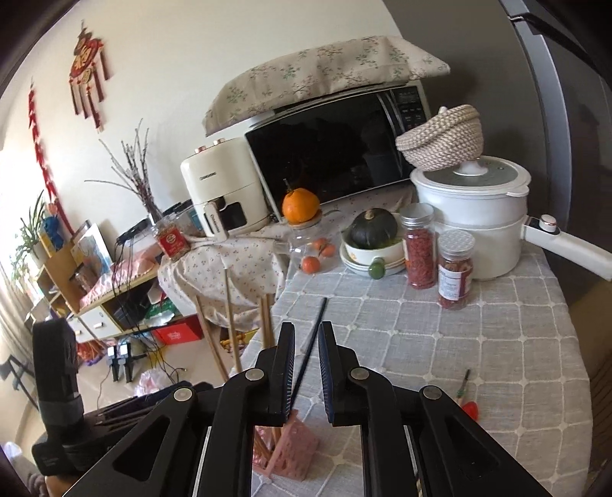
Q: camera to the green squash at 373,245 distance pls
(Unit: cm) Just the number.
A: 44.3
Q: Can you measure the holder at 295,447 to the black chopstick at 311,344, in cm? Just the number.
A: 20.5
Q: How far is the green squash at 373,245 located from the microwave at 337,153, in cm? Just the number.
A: 24.6
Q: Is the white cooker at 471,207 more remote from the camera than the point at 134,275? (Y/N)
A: N
